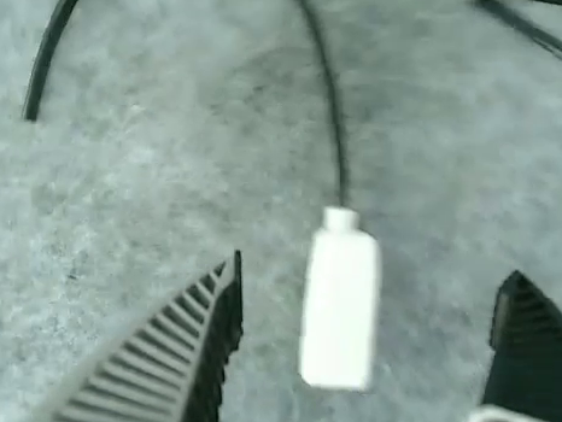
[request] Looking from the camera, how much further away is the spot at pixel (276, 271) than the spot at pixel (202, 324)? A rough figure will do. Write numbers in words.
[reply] Eighty-five millimetres.
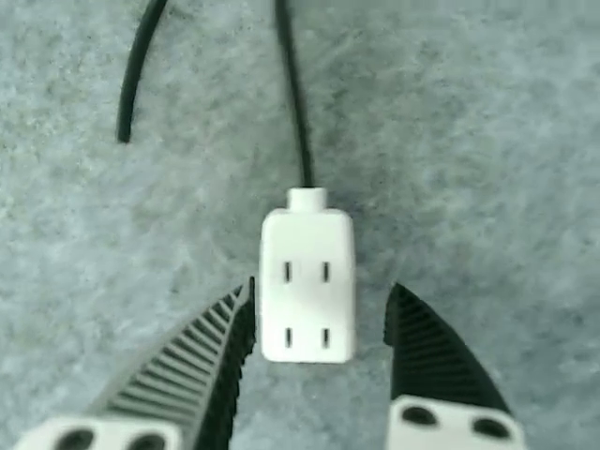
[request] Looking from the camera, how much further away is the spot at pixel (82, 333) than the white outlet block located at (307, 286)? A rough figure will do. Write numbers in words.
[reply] Twenty-six millimetres.
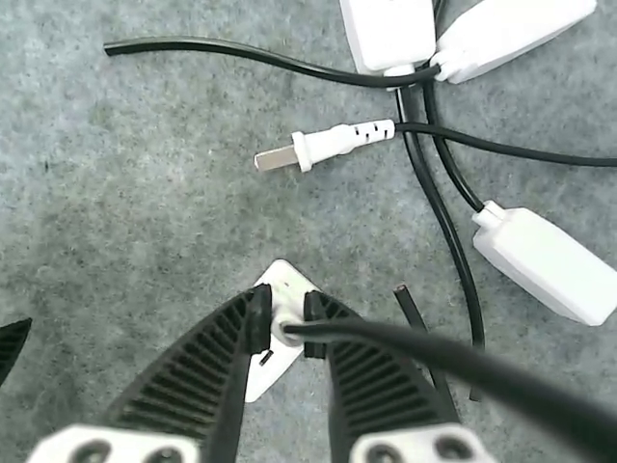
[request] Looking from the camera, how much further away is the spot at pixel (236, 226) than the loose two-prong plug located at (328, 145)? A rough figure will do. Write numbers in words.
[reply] Twenty-six millimetres.
